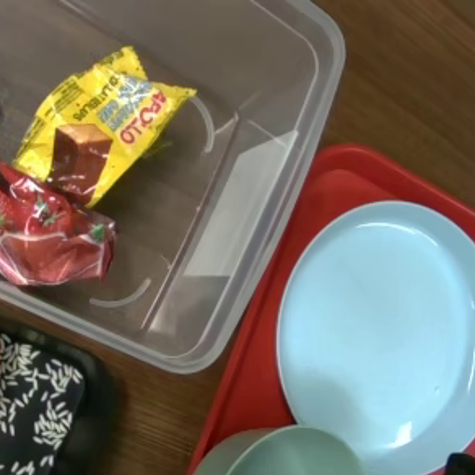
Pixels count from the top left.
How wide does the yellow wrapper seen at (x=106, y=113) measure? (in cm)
5.4
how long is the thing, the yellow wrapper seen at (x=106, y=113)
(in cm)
8.2
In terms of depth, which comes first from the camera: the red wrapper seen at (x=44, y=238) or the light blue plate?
red wrapper
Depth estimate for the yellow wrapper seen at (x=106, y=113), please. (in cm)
27.7
